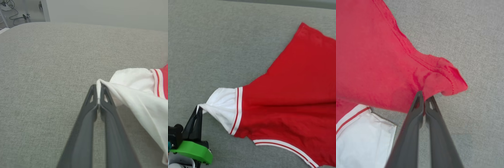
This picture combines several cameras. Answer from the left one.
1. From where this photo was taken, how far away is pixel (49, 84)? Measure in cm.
19.6 centimetres
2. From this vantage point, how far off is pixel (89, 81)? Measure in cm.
19.5 centimetres
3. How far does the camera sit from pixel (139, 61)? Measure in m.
0.224 metres
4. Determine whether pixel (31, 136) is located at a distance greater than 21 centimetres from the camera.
No
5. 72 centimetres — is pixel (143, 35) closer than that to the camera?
Yes
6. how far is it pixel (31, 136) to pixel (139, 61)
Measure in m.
0.226 metres
